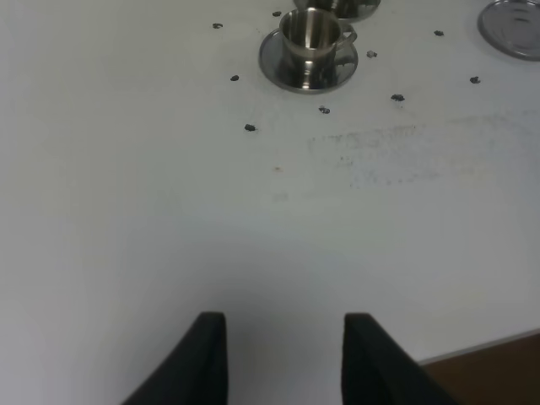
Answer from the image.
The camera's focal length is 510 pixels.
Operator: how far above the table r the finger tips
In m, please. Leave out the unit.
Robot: 0.205
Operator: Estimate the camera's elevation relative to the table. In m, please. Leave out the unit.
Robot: 0.324
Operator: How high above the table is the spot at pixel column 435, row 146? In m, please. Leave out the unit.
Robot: 0.000
